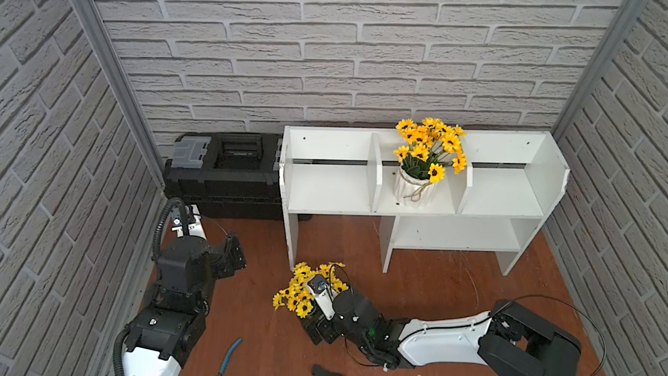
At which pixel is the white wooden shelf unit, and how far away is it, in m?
(509, 180), 0.902 m
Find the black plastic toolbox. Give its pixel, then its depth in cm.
(216, 175), 101.6 cm
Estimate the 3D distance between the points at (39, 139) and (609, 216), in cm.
124.6
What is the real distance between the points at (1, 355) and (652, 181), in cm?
127.2
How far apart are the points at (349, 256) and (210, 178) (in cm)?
43.1
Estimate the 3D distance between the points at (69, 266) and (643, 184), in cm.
123.8
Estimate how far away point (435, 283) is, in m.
1.01
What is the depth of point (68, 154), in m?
0.81
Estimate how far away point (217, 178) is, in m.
1.03
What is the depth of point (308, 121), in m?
1.11
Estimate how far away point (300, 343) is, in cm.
90.5
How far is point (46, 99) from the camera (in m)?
0.74
